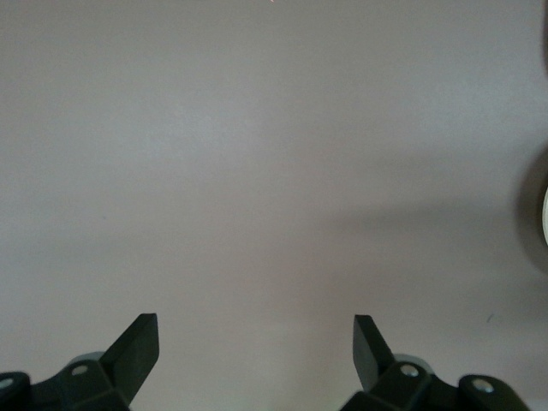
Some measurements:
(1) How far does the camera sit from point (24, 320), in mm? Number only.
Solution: 686
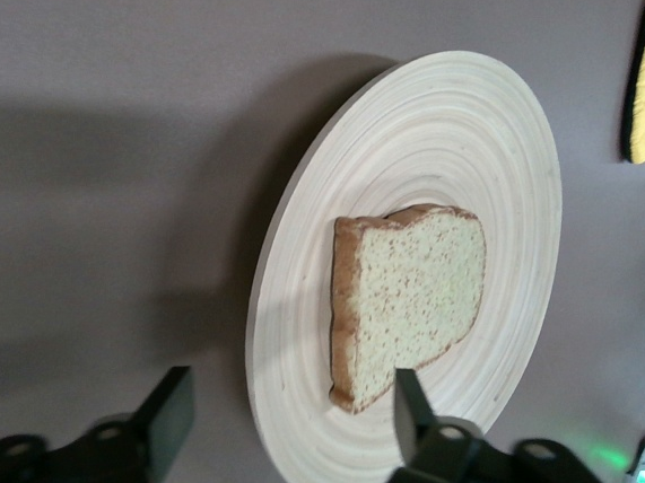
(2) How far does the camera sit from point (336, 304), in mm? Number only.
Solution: 248
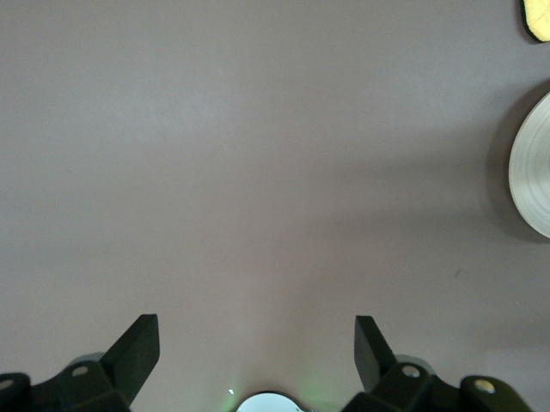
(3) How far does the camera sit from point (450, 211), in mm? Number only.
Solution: 608
